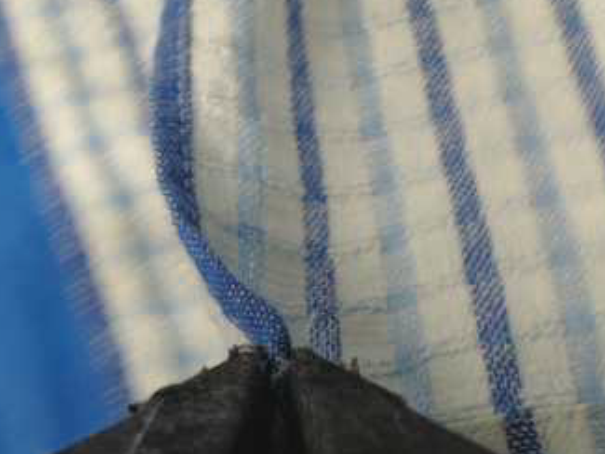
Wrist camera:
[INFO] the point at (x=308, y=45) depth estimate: 0.242 m
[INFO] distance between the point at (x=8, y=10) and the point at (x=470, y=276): 0.126 m
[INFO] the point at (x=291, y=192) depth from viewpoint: 0.230 m
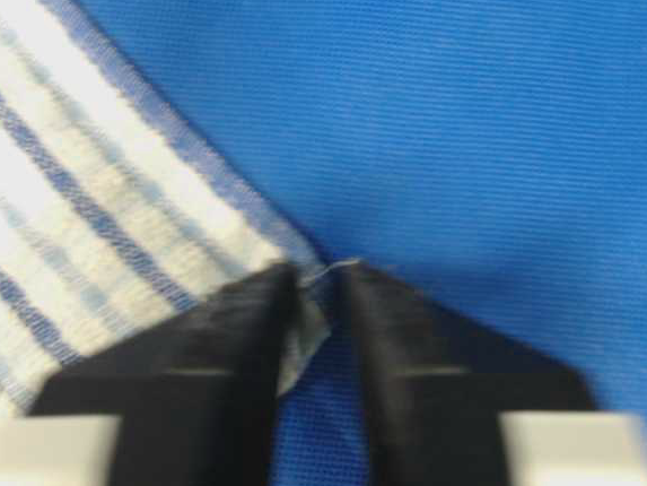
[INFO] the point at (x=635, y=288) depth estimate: 0.152 m
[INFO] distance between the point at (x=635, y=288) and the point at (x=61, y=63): 0.135 m
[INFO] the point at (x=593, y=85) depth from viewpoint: 0.159 m
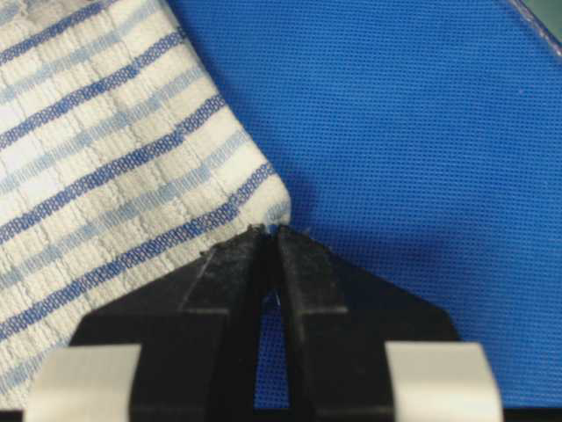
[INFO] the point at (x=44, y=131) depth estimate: 0.180 m
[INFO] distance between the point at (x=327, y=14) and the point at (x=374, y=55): 0.021 m
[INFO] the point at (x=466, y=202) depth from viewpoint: 0.169 m
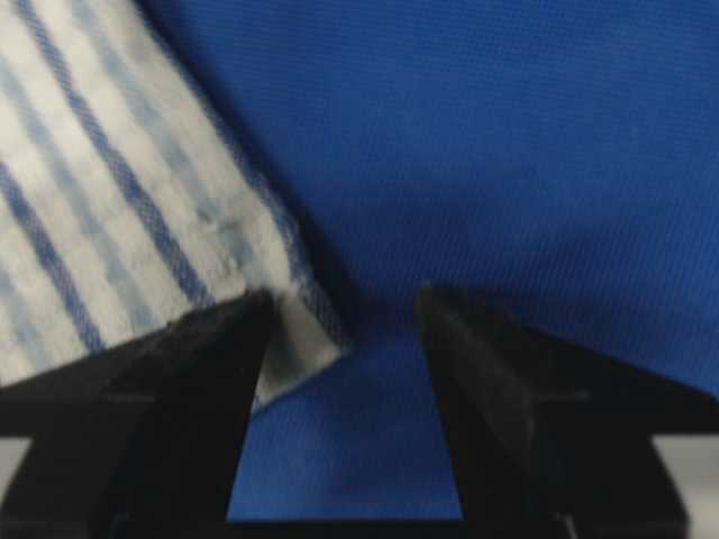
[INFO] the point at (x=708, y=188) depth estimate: 0.160 m
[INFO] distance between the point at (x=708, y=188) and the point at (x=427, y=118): 0.064 m
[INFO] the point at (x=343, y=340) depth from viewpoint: 0.169 m
